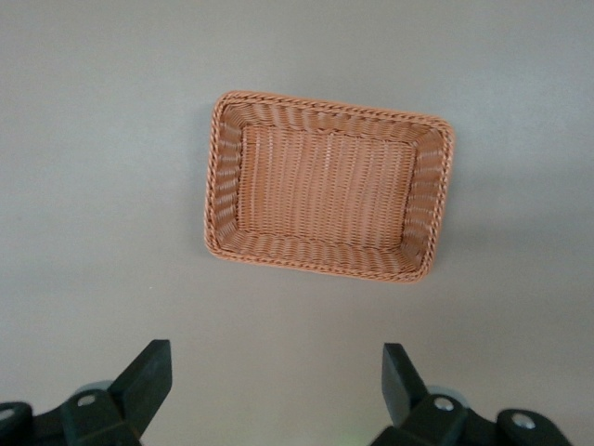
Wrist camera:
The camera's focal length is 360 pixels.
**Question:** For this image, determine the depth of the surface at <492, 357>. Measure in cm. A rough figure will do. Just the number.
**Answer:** 63

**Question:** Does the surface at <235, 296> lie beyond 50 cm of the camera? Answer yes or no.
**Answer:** yes

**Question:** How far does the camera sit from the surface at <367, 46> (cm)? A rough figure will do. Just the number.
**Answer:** 54

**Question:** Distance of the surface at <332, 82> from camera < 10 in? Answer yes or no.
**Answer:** no

